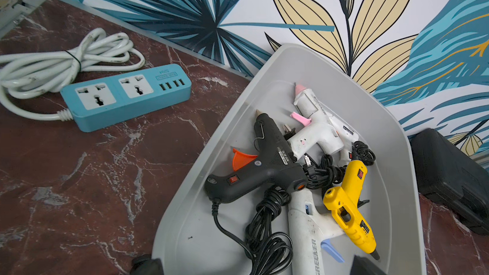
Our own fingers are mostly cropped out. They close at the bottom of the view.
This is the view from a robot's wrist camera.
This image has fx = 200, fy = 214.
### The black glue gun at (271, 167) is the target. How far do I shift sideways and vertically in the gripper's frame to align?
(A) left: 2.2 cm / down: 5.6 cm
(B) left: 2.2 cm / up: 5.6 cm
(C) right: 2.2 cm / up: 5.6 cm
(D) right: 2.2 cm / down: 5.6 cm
D

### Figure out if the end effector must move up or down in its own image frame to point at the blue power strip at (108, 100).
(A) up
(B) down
A

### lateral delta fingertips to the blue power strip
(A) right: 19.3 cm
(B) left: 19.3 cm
B

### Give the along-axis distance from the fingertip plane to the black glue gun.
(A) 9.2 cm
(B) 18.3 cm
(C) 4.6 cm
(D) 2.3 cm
B

